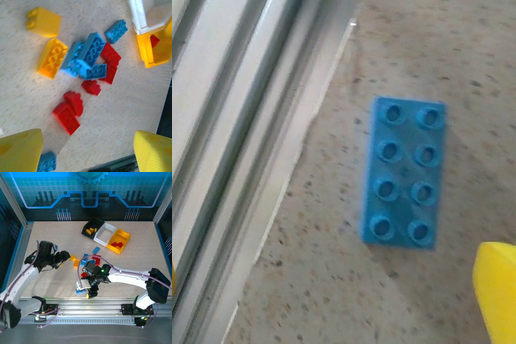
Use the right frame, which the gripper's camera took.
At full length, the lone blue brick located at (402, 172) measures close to 6.3 cm.
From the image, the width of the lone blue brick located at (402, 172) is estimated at 3.3 cm.
